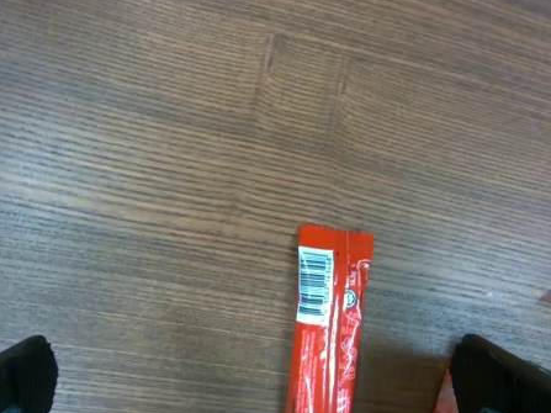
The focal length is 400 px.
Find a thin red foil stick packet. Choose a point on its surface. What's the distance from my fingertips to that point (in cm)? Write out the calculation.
Where the fingertips would meet: pixel (252, 358), depth ≈ 9.5 cm
Thin red foil stick packet: pixel (335, 252), depth ≈ 17.8 cm
Ahead = object depth - fingertip depth = 17.8 - 9.5 = 8.3 cm
Right of the fingertips ≈ 3.6 cm
Down from the fingertips ≈ -1.8 cm
Distance = √(ahead² + right² + down²) = √(8.3² + 3.6² + (-1.8)²) = 9.2 cm
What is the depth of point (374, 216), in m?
0.187
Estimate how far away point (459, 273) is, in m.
0.194
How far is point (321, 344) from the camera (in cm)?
17.2
